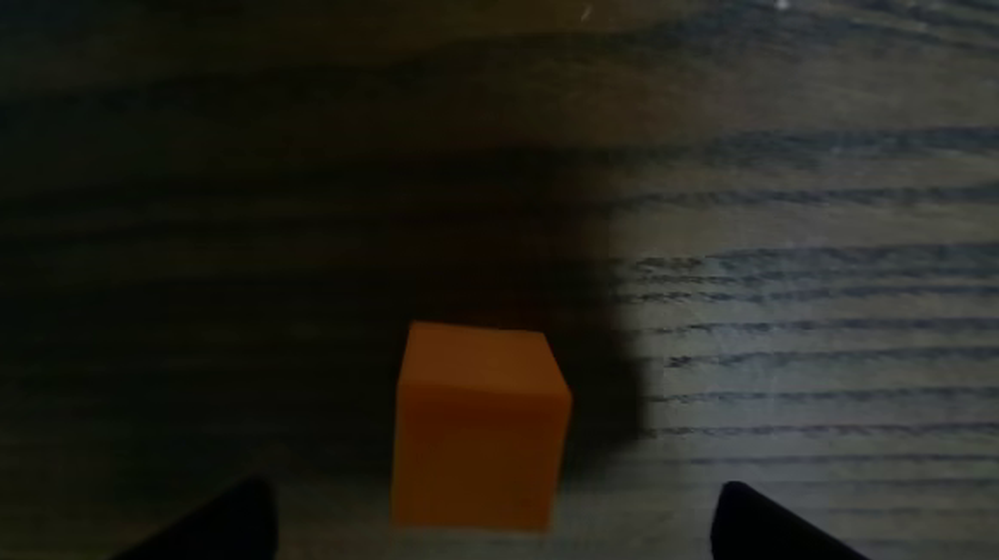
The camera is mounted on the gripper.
How much does the orange cube measure along its longest side? Roughly is fine.
3 centimetres
What's the distance to the orange cube from the camera position? Roughly is fine.
8 centimetres
width check, the orange cube vs 5 centimetres: is it wider
Nope
